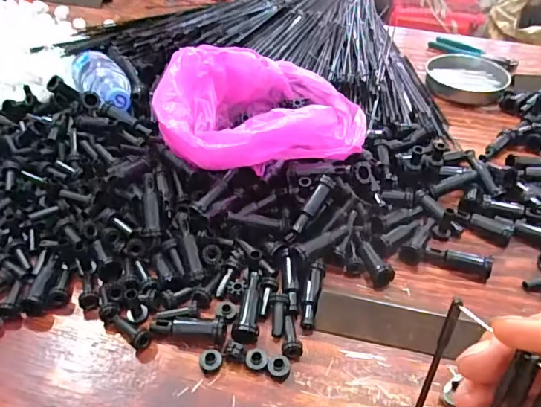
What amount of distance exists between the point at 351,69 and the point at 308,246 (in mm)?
355

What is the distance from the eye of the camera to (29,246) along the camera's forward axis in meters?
0.49

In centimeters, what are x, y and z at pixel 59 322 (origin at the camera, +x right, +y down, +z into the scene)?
(-19.2, 10.8, 43.5)

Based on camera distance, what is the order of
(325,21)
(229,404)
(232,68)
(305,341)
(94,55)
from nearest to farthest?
(229,404) → (305,341) → (232,68) → (94,55) → (325,21)

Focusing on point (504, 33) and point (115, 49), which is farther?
point (504, 33)

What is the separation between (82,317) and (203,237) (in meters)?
0.13

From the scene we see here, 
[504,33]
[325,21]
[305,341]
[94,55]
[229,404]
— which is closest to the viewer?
[229,404]

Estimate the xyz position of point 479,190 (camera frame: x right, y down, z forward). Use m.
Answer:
(0.247, -0.015, 0.553)

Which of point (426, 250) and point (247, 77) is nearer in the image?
point (426, 250)

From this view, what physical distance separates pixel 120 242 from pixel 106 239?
0.047ft

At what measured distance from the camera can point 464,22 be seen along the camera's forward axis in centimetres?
162.8

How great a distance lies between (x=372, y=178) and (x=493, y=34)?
1.42 meters

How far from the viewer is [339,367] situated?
1.320 ft

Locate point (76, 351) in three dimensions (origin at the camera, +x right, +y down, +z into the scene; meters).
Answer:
(-0.167, 0.127, 0.413)

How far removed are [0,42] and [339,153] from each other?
0.59 m

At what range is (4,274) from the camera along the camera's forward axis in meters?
0.46

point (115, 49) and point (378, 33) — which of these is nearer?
point (115, 49)

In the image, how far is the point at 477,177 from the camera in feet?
1.82

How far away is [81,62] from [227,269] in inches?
15.55

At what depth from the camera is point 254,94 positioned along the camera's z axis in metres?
0.59

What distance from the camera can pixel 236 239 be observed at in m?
0.48

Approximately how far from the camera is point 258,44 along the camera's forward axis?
705 mm

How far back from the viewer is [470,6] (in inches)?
66.92
